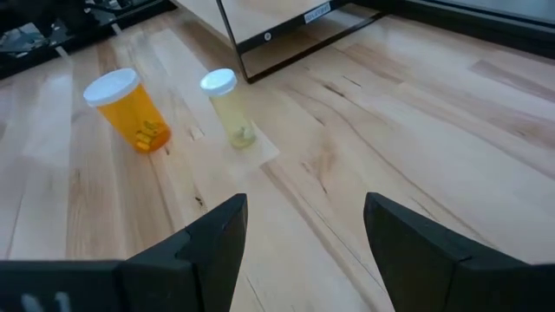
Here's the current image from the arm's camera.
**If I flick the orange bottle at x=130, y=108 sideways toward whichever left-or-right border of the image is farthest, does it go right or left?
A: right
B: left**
A

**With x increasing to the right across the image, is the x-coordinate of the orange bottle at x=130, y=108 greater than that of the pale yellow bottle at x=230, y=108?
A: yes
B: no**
B

